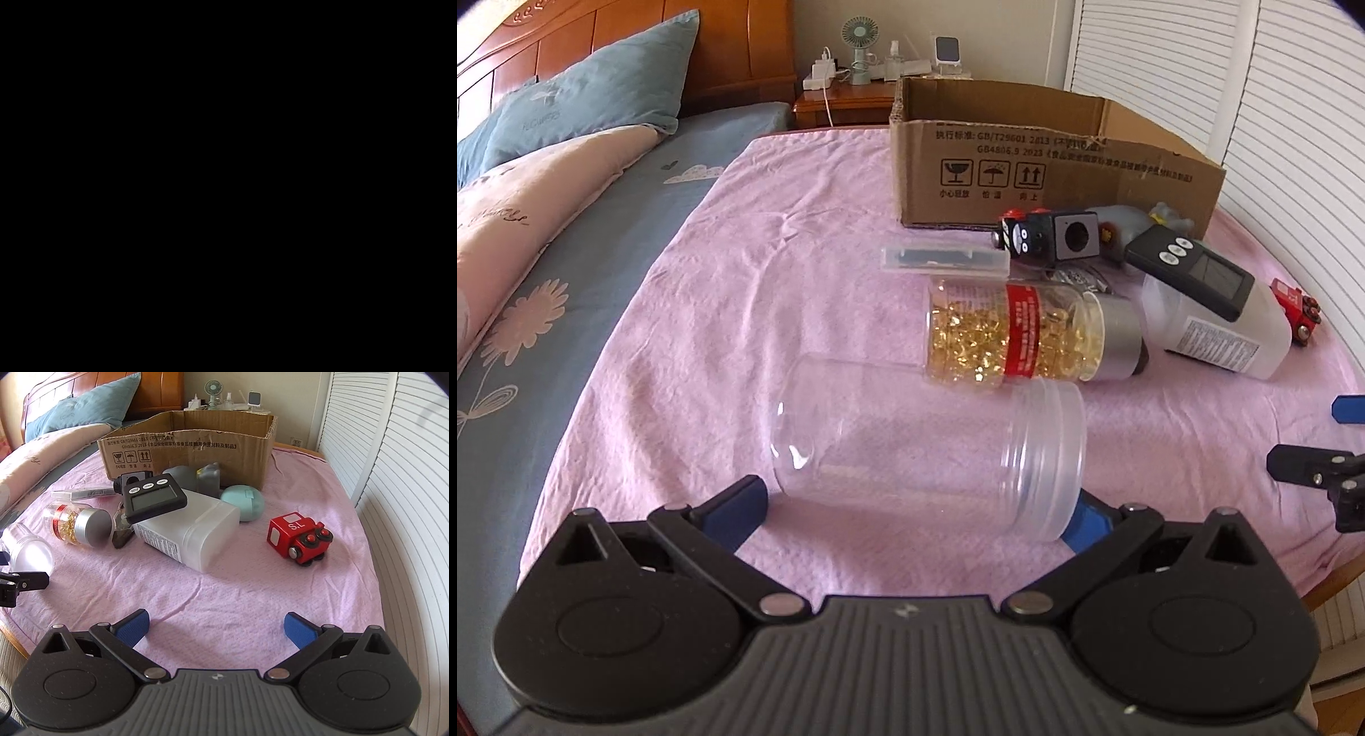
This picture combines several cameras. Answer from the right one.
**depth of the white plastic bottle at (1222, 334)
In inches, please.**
6.9 in

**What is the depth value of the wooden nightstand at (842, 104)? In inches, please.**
31.9 in

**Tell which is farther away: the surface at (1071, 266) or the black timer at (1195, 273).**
the surface at (1071, 266)

